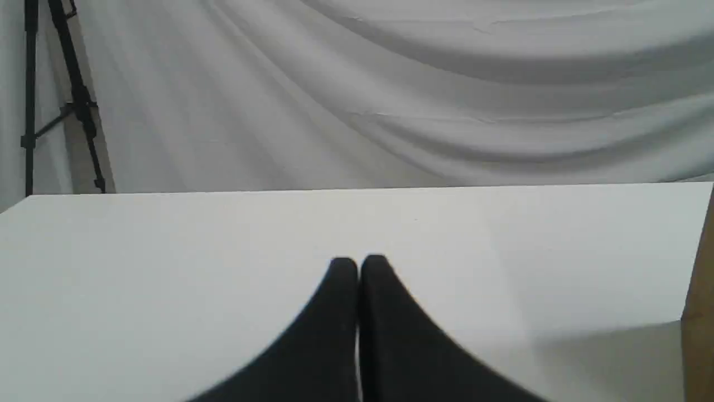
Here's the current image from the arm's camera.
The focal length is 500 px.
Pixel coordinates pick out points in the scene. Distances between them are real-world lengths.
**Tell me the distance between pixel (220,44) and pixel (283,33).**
roughly 0.6 ft

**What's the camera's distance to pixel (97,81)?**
roughly 4.7 ft

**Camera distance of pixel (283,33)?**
roughly 4.3 ft

